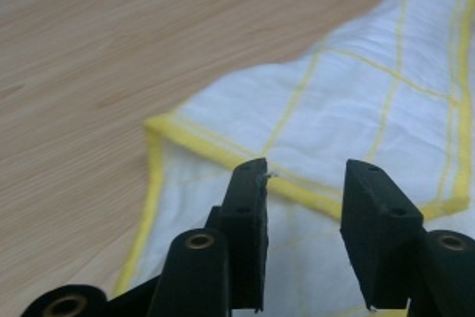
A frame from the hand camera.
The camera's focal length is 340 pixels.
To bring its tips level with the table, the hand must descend 49 mm.
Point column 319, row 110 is 25 mm above the table.
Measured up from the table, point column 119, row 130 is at 0 mm.
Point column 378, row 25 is 23 mm above the table.
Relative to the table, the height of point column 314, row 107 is 25 mm.
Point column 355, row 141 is 17 mm above the table.
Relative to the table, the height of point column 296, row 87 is 31 mm.
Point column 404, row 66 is 18 mm above the table.
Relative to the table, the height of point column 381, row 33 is 23 mm.
